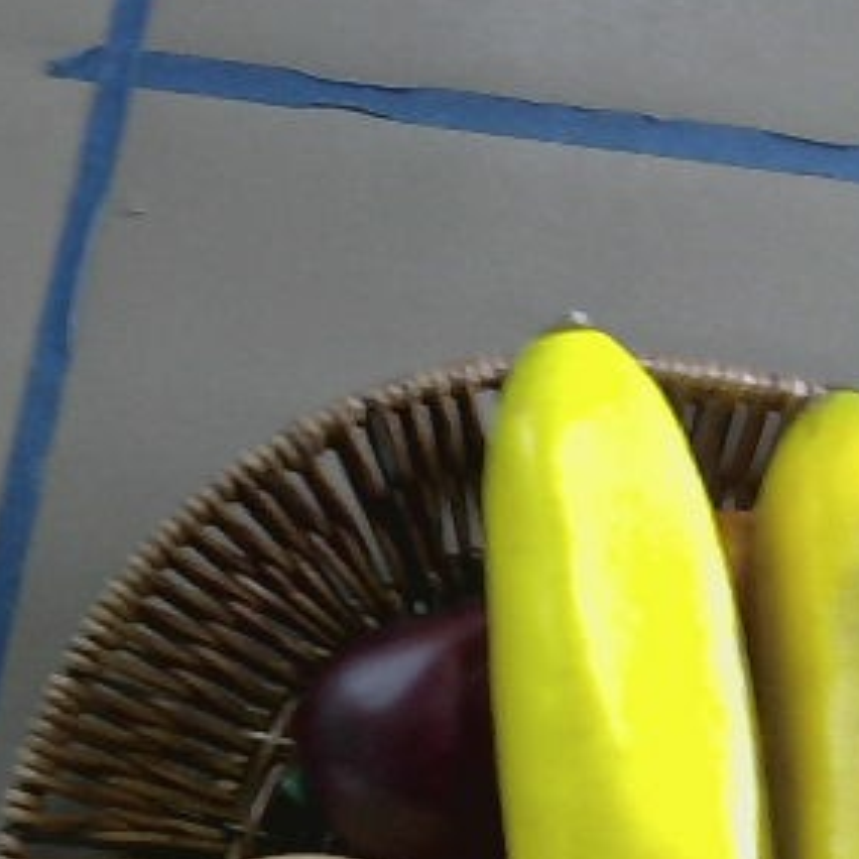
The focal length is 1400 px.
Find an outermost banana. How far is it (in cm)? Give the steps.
Pixel: (630, 800)
Opposite edges: (504, 804), (757, 789)
Apparent span = √((757 − 504)² + (804 − 789)²) = 253 px
Real span ≈ 3.1 cm
Depth = focal length × real span ÷ apparent span = 1400 × 3.1 ÷ 253 = 17.2 cm
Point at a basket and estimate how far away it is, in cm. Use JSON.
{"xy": [343, 527], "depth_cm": 27.3}
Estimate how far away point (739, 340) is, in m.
0.314
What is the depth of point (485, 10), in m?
0.329
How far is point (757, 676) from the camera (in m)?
0.181
